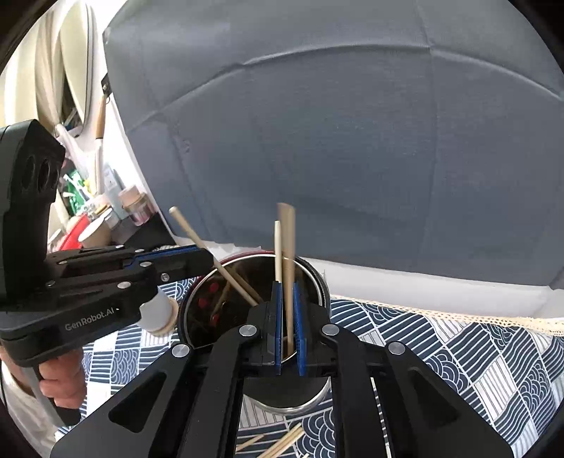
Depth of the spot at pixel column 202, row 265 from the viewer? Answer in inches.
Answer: 5 inches
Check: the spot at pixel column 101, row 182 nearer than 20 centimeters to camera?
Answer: no
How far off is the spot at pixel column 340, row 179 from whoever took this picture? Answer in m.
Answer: 0.25 meters
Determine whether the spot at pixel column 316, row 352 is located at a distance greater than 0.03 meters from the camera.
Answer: yes
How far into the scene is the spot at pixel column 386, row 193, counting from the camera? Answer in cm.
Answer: 24 centimeters
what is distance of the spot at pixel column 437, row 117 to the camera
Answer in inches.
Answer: 6 inches
